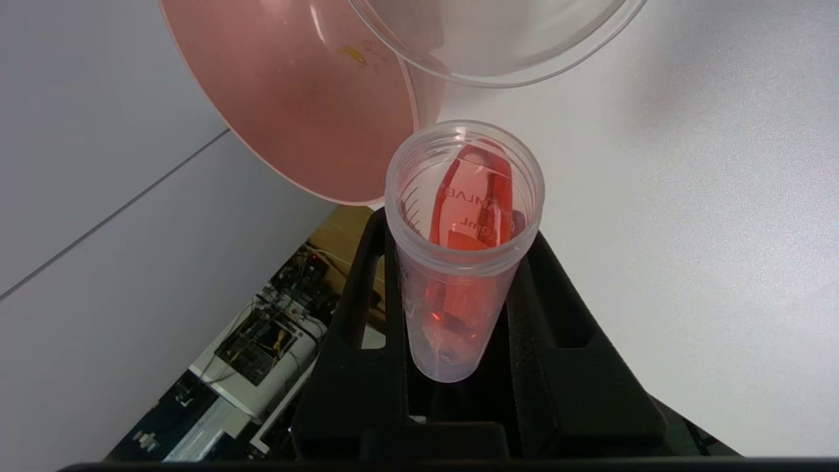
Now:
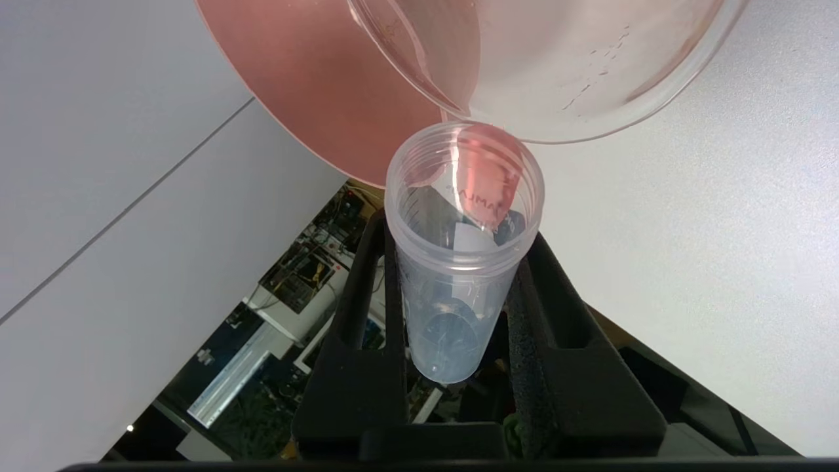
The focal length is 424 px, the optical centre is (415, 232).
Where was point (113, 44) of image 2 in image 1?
[74, 64]
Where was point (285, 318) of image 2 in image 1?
[242, 392]
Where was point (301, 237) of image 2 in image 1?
[262, 303]
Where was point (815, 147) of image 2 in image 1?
[759, 141]
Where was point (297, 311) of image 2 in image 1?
[256, 382]
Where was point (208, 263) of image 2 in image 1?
[160, 314]
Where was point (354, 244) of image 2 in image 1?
[318, 308]
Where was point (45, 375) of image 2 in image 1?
out of view
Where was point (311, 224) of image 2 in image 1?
[273, 289]
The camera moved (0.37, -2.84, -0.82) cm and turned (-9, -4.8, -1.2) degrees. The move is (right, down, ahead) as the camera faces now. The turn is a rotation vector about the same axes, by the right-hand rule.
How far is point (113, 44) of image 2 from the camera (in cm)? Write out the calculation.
In image 1: (74, 64)
Lens distortion: small
With the camera's turn undone = (74, 64) rotated by (9, 4.8, 1.2) degrees = (110, -12)
Parallax in y = -12 - 44 = -56 px
Pixels from centre = -12 - 232 = -244 px
Depth = (focal length * move down - pixels from centre * move ahead) / parallax = (424 * (-2.84) - (-244) * (-0.82)) / (-56) = (-1204.16 - 200.08) / (-56) = -1404.24 / (-56) = 25.1 cm
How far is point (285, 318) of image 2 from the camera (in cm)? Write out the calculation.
In image 1: (242, 392)
Lens distortion: small
With the camera's turn undone = (242, 392) rotated by (9, 4.8, 1.2) degrees = (286, 313)
Parallax in y = 313 - 318 = -5 px, too small to triangulate
Depth ~ 251.0 cm
